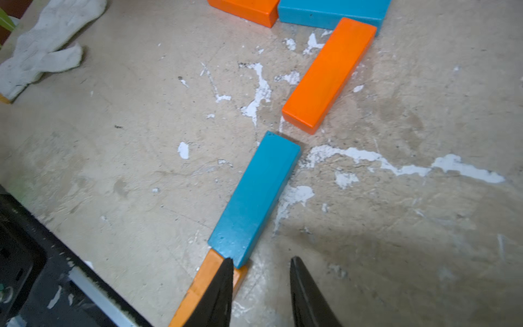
- the orange block at (311, 100) observed depth (millimetres): 139
- the blue block at (240, 225) - width (millimetres): 30
- nearer the camera, the orange bar at (258, 11) or the blue block at (240, 225): blue block
- the orange block at (311, 100) est. width (millimetres): 30
- the orange block at (311, 100) size along longest axis (millimetres): 92
- Euclidean the orange block at (311, 100)–the orange bar at (258, 11) (millimetres): 105
